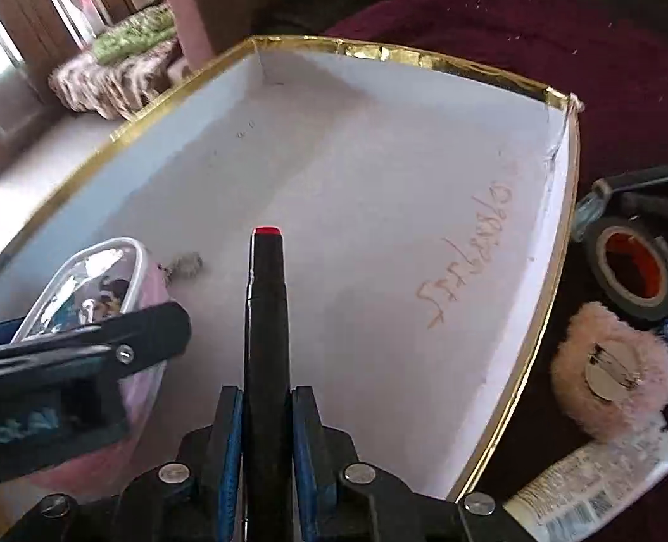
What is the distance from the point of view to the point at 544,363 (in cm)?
14.5

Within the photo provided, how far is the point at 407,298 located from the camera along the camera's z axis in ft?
0.53

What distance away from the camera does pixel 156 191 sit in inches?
8.29

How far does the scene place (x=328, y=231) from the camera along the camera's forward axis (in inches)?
7.31

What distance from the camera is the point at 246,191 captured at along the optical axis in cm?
20.5

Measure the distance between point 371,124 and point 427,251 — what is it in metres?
0.10

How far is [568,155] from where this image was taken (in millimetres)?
174

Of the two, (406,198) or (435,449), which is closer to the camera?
(435,449)

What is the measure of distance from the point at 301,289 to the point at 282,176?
75mm

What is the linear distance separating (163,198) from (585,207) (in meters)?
0.25

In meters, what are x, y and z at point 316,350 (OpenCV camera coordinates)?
(-0.007, 0.031, 0.152)

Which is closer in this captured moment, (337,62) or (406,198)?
(406,198)

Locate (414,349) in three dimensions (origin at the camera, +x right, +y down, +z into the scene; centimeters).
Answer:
(3.2, 3.0, 14.8)

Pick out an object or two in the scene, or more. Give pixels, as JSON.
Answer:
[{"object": "white tube", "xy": [594, 495]}, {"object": "pink fluffy puff", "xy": [613, 369]}, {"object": "dark red table cloth", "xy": [632, 97]}]

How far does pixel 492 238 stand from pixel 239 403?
139mm

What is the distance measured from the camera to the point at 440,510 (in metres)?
0.07

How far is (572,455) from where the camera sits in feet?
0.40

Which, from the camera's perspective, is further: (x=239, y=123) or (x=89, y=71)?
(x=89, y=71)
